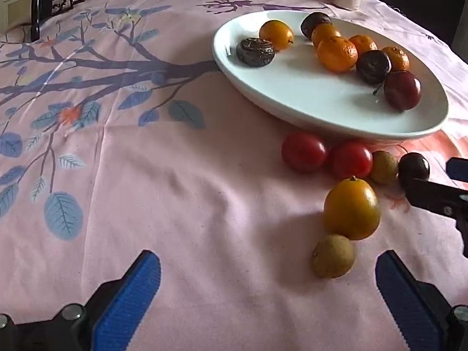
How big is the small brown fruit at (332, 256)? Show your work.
True span ≈ 2.4 cm
Opposite edges: (312, 252), (354, 261)
Span in pixels = √((354 − 312)² + (261 − 252)²) = 43 px
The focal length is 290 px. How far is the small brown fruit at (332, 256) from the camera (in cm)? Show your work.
Distance from the camera = focal length × true span / span in pixels = 290 × 2.4 / 43 = 16.2 cm
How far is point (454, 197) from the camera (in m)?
0.14
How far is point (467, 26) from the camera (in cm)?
123.3
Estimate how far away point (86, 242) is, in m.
0.15
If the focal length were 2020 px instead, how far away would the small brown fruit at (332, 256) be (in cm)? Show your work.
Distance from the camera = focal length × true span / span in pixels = 2020 × 2.4 / 43 = 112.7 cm
